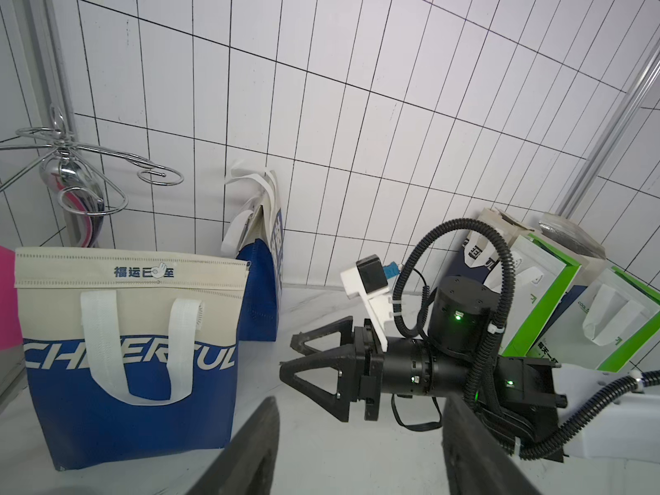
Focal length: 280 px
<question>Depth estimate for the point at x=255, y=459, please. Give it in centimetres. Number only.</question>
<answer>7.5</answer>
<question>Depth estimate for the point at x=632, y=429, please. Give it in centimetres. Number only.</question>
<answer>20.7</answer>
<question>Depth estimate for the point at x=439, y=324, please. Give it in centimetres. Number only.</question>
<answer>27.2</answer>
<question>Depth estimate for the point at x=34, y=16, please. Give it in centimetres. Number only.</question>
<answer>44.4</answer>
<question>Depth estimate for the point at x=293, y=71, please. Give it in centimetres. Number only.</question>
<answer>53.4</answer>
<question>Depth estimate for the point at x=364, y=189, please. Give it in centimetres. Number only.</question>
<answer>67.7</answer>
